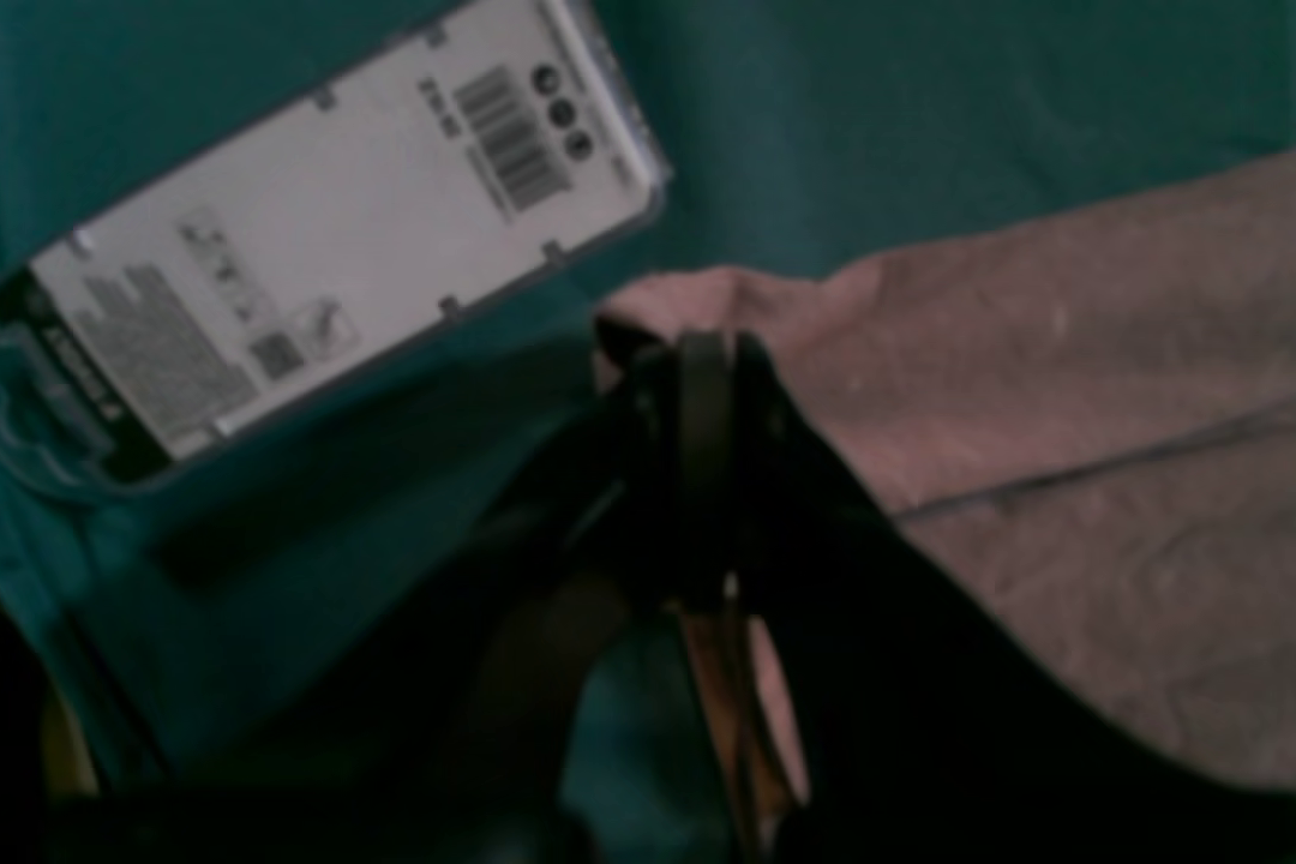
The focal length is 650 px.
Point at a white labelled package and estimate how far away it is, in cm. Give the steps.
Position in the image: (340, 229)
Opposite edges: (34, 386), (623, 77)
Apparent size = sqrt((623 - 34)**2 + (386 - 77)**2) = 665 px
True size ~ 12.4 cm
Depth = focal length * true size / apparent size = 650 * 12.4 / 665 = 12.1 cm
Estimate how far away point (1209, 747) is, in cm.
17.8
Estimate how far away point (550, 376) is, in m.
0.14
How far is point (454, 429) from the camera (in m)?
0.14
